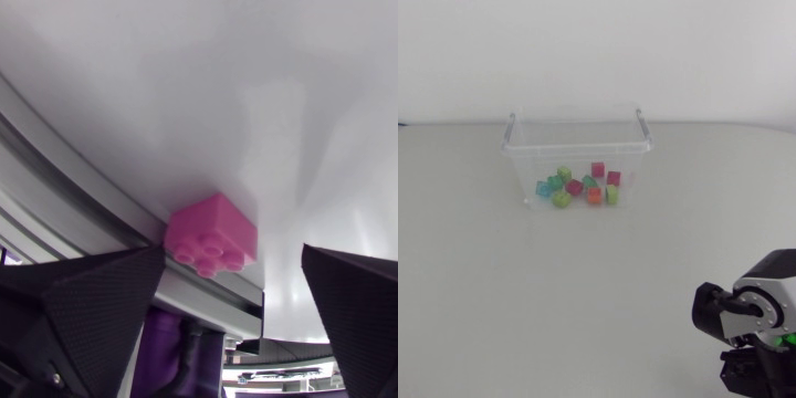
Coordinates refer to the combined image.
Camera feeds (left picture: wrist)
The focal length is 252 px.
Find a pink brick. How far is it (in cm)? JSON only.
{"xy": [211, 235], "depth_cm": 9.8}
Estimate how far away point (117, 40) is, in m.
0.064
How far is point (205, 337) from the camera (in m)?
0.138
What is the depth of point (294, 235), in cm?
12.8
